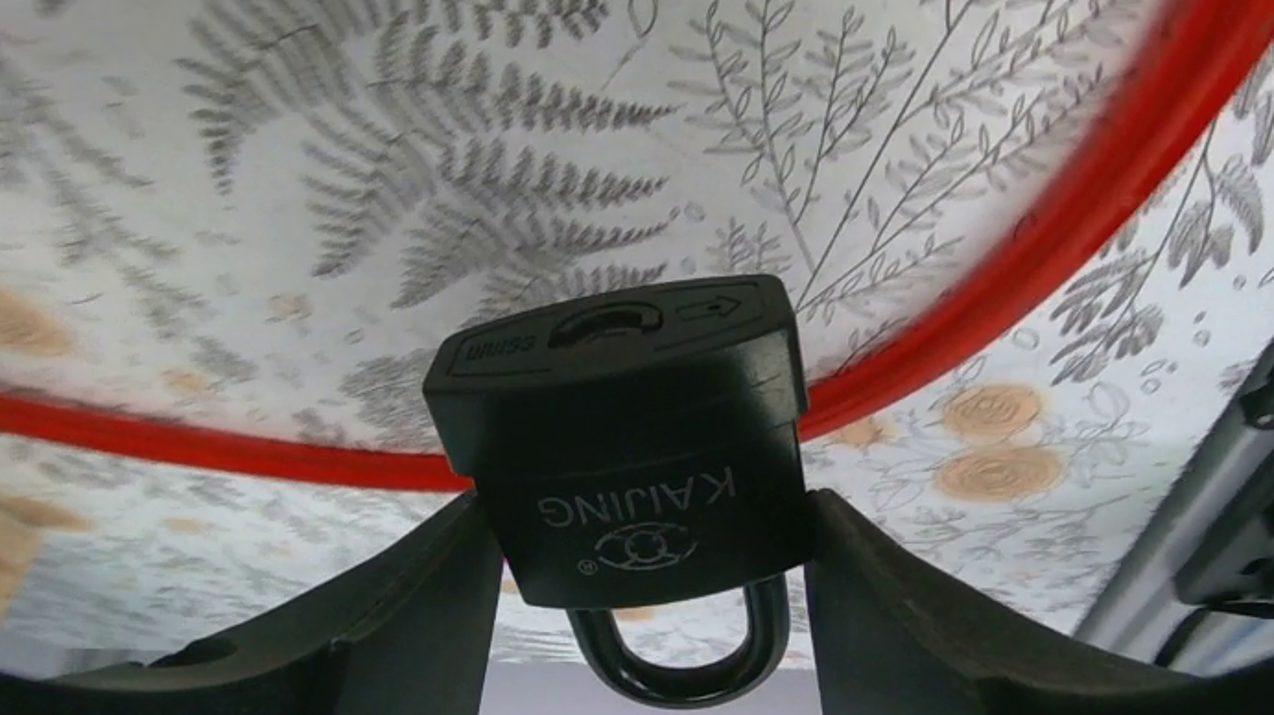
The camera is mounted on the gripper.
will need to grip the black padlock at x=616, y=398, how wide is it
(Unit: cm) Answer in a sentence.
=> From the image, the width of the black padlock at x=616, y=398 is estimated at 4.9cm.
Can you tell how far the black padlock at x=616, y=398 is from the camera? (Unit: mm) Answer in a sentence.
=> The black padlock at x=616, y=398 has a depth from the camera of 111mm.
